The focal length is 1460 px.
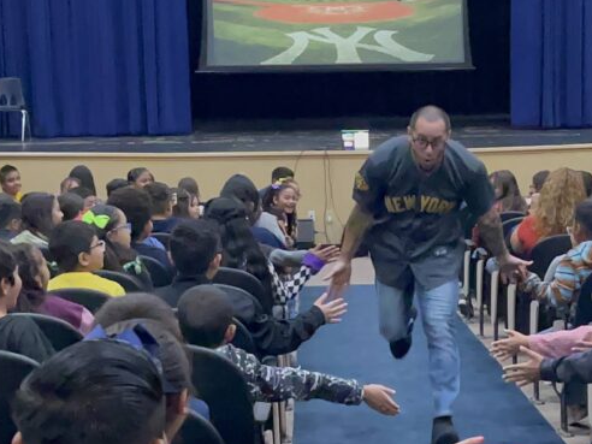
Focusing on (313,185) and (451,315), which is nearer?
(451,315)

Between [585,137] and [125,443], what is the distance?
43.8 ft

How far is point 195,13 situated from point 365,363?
980 cm

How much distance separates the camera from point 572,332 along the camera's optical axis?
4319 mm

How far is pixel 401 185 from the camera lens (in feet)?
19.5

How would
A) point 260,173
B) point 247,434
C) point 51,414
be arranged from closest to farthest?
point 51,414
point 247,434
point 260,173

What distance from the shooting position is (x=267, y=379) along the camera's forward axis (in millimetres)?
4224

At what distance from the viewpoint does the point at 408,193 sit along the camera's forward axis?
5927 mm

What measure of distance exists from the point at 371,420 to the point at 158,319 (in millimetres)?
3872

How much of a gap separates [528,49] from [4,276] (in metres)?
12.7

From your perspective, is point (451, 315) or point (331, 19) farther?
point (331, 19)

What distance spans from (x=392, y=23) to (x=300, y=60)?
1.09 m

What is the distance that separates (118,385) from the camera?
1719 millimetres

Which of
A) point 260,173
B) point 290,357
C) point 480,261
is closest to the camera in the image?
point 290,357

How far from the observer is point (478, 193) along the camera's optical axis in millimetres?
5902

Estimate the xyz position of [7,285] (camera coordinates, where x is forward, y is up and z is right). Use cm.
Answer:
(419, -18, -81)

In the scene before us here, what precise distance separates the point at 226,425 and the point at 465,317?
556cm

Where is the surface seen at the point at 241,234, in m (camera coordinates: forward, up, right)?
(6.26, -0.05, -0.23)

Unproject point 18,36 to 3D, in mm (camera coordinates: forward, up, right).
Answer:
(16189, 2004, -2996)

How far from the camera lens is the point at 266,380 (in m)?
4.22

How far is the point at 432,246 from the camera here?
592cm

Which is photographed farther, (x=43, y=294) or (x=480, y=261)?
(x=480, y=261)

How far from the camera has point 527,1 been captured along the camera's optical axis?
16.2 meters
